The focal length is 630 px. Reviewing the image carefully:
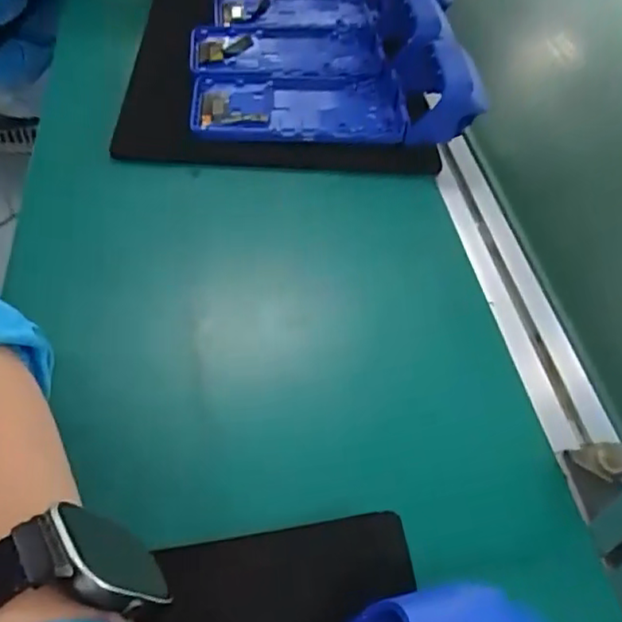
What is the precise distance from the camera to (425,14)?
53.0 centimetres

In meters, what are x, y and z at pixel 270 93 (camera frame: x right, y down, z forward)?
(-0.035, -0.184, 0.529)

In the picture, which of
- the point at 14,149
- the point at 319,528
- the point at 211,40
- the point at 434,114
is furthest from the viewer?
the point at 14,149

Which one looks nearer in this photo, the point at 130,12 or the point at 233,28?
the point at 233,28

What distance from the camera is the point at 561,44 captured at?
1427 millimetres

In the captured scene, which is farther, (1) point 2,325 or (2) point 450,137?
(2) point 450,137

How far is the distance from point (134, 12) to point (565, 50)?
1.053 meters

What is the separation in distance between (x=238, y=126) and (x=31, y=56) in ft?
2.020

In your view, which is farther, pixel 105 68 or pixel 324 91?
pixel 105 68

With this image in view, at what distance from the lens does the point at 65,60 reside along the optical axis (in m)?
0.924

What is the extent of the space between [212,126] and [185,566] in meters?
0.339

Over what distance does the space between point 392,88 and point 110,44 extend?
0.517m

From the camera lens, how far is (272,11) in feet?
2.143

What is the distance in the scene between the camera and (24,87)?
0.989 metres

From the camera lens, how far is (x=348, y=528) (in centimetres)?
25.8

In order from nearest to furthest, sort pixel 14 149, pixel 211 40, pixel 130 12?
pixel 211 40 < pixel 130 12 < pixel 14 149

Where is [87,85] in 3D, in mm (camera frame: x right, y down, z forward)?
(-347, -351, 974)

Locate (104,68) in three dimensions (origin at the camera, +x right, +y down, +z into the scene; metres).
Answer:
(-0.304, -0.357, 0.924)

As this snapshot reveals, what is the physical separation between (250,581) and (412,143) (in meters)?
0.353

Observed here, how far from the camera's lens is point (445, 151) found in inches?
19.23

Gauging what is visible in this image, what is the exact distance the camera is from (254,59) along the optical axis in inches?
21.84

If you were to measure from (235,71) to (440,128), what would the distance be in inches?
7.36

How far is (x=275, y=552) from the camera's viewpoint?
25.8 centimetres
